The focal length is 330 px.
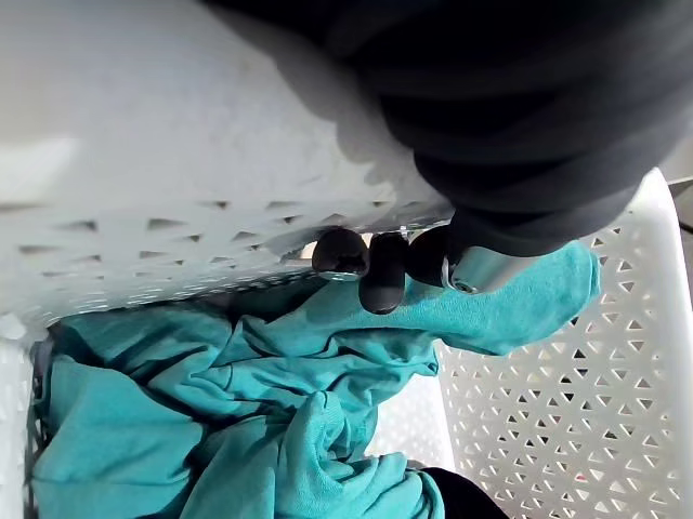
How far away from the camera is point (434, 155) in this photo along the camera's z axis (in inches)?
2.03

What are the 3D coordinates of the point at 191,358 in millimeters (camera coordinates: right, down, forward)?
(-74, 41, 148)

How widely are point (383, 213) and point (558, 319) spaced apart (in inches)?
3.78

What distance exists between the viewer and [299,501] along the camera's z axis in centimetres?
13.3

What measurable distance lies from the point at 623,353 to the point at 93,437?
0.858 feet

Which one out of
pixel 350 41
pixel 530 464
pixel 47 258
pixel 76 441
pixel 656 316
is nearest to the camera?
pixel 350 41

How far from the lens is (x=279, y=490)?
132 mm

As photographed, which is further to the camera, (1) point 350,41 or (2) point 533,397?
(2) point 533,397

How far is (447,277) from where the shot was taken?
93mm

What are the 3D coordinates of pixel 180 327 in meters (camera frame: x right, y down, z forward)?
(-0.081, 0.027, 0.152)

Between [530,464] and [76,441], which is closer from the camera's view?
[76,441]

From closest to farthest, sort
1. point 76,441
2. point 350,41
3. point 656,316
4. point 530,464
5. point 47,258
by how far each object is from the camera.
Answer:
point 350,41
point 47,258
point 76,441
point 656,316
point 530,464

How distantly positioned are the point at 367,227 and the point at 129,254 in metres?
0.058

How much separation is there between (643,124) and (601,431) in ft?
0.756

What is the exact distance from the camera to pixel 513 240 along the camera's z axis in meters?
0.063

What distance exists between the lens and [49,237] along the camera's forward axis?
55 millimetres

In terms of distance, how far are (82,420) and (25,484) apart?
0.030 meters

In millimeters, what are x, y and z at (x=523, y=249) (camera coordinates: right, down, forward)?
(34, -4, 66)

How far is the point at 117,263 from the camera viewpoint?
7.8 cm

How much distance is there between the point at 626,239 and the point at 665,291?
1.31 inches

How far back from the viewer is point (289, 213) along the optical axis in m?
0.066

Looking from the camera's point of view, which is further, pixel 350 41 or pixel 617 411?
pixel 617 411

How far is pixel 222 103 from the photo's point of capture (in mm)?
38
